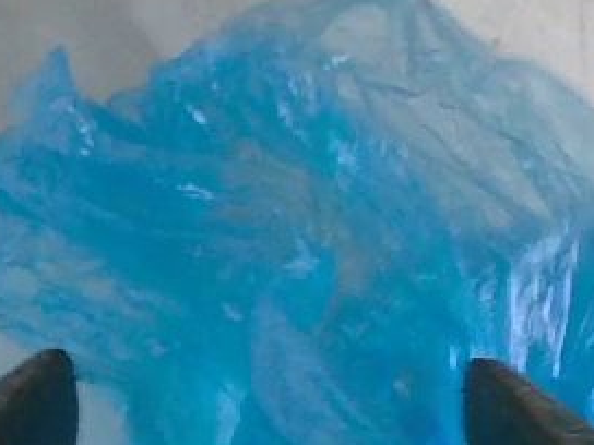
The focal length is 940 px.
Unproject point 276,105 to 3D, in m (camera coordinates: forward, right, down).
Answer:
(0.190, -0.004, -0.023)

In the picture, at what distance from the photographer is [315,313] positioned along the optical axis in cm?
17.3

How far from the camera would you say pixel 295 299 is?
0.569ft

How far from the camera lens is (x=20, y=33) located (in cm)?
22.9

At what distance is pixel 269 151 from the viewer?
0.611 ft

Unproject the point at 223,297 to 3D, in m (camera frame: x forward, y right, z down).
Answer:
(0.175, -0.014, 0.014)

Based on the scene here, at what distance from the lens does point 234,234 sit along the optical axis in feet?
0.58

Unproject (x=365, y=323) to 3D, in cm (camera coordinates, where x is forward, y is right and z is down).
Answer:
(17.2, 1.2, 1.9)

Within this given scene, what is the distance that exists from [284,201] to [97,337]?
0.04m

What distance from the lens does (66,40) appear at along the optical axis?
0.767ft

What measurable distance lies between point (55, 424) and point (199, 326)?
44 mm

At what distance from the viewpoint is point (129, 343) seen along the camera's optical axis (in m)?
0.18

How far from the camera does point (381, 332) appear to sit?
0.562 feet

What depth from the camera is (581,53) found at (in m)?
0.31
